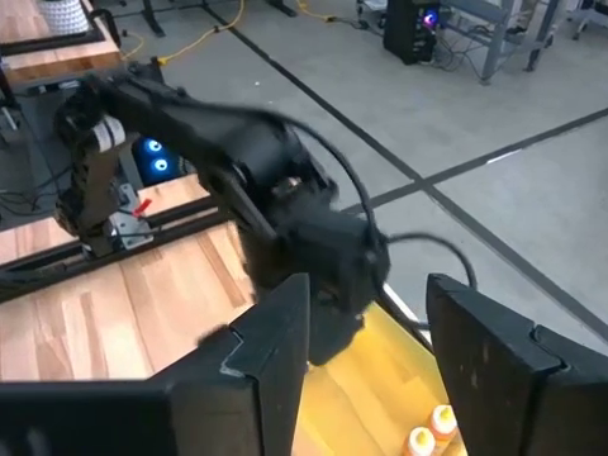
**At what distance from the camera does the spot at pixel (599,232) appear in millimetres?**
Somewhere near 2010 mm.

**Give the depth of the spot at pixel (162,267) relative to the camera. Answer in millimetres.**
Close to 762 mm.

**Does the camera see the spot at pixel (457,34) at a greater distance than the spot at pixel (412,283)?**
yep

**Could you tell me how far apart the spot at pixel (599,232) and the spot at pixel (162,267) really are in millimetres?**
Around 2181 mm, point to point.

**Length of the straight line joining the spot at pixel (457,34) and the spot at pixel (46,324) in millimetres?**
Looks like 3914 mm.

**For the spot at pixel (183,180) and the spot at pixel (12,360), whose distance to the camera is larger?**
The spot at pixel (183,180).

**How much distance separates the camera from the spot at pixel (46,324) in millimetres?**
Around 680 mm.

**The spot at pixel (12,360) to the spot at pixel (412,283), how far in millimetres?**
That's roughly 1485 mm.

